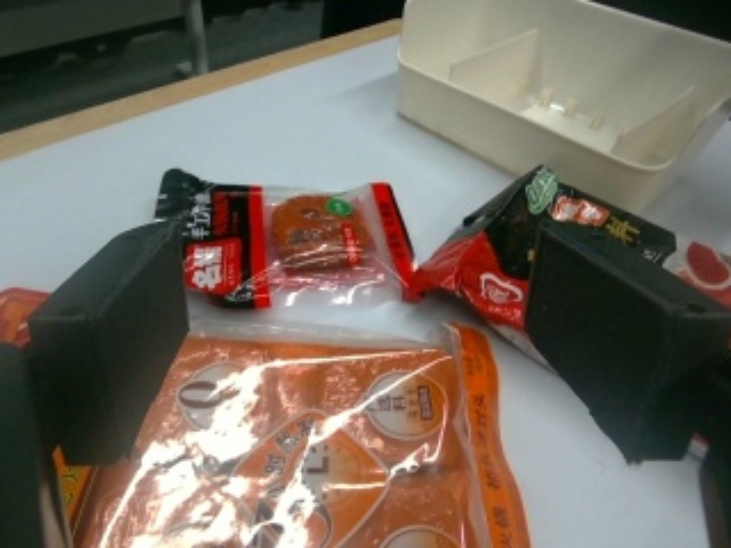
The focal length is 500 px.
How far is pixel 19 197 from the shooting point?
1.035 feet

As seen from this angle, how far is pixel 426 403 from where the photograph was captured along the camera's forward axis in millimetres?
217

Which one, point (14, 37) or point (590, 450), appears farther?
point (14, 37)

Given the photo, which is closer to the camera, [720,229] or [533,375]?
[533,375]

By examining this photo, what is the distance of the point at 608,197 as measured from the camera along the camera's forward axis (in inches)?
13.48

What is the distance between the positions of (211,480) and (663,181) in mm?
331

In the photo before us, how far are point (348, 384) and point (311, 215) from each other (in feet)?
0.391

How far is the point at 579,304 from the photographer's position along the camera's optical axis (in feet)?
0.306

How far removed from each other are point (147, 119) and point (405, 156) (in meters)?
0.217

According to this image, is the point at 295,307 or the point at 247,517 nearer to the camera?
the point at 247,517

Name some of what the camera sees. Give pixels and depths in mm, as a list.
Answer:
- cream divided container (583, 94): 445 mm

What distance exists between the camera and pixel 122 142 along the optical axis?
0.375 m

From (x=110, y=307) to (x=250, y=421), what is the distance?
145mm

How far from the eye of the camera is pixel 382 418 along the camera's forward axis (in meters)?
0.210

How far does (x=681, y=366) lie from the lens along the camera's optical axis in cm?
7.6

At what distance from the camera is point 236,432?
200 millimetres

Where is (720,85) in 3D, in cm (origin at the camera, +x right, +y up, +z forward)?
(25.6, 13.6, 37.8)

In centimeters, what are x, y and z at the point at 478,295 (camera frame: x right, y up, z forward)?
(5.8, -1.1, 26.2)
